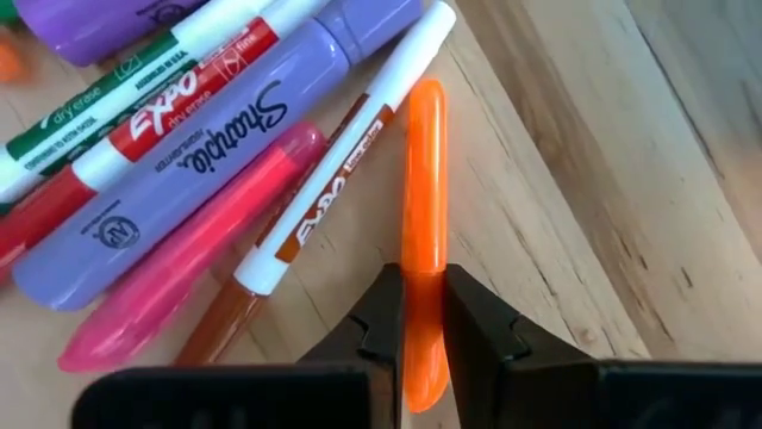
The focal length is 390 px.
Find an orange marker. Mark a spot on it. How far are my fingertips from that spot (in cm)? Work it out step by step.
Where the fingertips would meet: at (427, 279), depth ≈ 10.9 cm
Orange marker: at (424, 221), depth ≈ 9.9 cm
Ahead = object depth - fingertip depth = 9.9 - 10.9 = -1.0 cm
Right of the fingertips ≈ -0.2 cm
Down from the fingertips ≈ -1.7 cm
Total distance = √(ahead² + right² + down²) = √((-1.0)² + (-0.2)² + (-1.7)²) = 2.0 cm
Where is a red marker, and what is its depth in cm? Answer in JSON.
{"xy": [101, 166], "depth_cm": 9.5}
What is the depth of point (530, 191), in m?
0.112
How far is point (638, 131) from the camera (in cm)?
11.3
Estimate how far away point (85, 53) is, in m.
0.092
